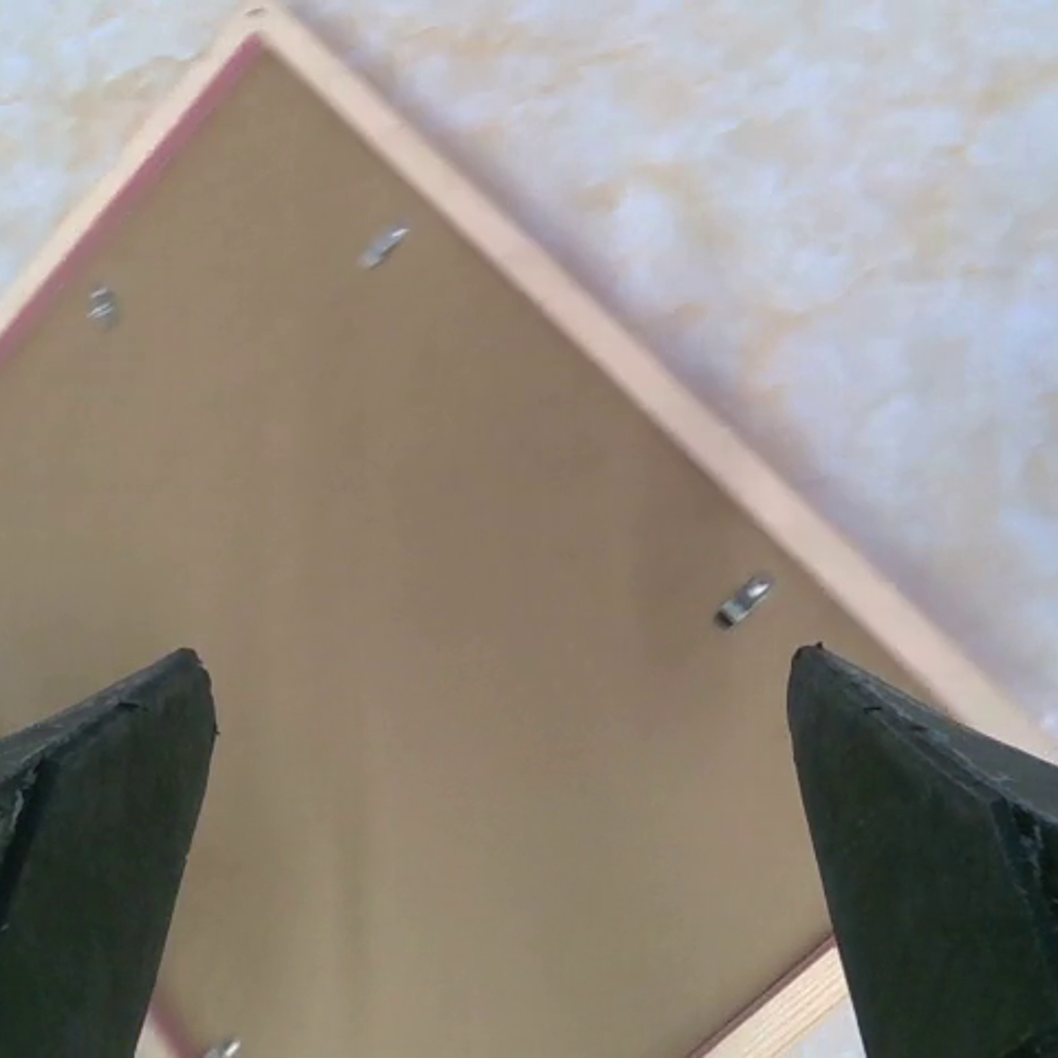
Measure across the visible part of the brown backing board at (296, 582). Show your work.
Actual size: about 43.5 cm
Edge pixels: (5, 304), (739, 1006)
Apparent size = sqrt((739 - 5)^2 + (1006 - 304)^2) = 1016 px
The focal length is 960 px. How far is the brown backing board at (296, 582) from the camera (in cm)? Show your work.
Depth = focal length * actual size / apparent size = 960 * 43.5 / 1016 = 41.1 cm
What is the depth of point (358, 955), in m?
0.37
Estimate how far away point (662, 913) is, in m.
0.34
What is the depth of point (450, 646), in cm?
36.9
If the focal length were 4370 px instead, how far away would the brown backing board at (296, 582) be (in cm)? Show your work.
Depth = focal length * actual size / apparent size = 4370 * 43.5 / 1016 = 187.1 cm
